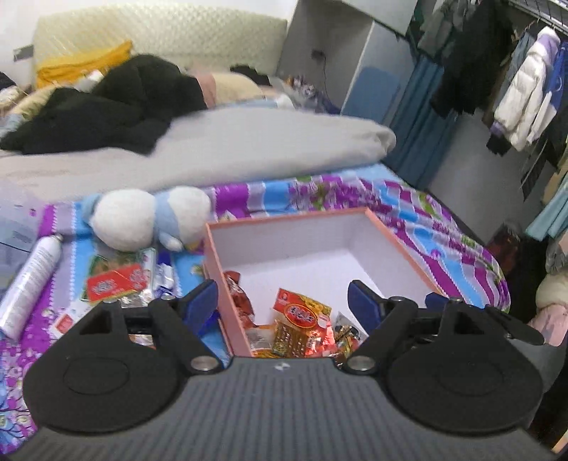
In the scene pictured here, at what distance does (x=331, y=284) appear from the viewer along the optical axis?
52.1cm

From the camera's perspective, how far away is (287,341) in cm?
35.9

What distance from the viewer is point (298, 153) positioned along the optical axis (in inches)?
30.67

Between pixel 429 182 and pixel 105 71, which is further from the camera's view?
pixel 429 182

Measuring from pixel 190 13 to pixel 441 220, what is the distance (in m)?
1.85

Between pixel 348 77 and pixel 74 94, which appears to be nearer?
pixel 74 94

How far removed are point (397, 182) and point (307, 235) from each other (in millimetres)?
641

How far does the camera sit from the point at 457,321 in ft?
0.25

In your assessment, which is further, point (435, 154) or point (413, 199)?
point (435, 154)

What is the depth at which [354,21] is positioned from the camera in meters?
1.55

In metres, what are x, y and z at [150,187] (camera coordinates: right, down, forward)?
(-0.288, -0.075, 0.520)

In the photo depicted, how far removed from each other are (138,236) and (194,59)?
159.7cm

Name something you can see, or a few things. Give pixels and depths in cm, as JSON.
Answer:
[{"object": "purple-and-blue floral bedsheet", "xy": [409, 201], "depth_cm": 87.3}]

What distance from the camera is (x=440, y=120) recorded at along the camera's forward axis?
1930 millimetres

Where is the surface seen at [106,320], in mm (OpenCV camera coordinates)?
(-65, 36, 77)

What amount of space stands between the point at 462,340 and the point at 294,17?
223.1cm

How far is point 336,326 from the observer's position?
0.41 m

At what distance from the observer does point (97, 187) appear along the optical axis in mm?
471
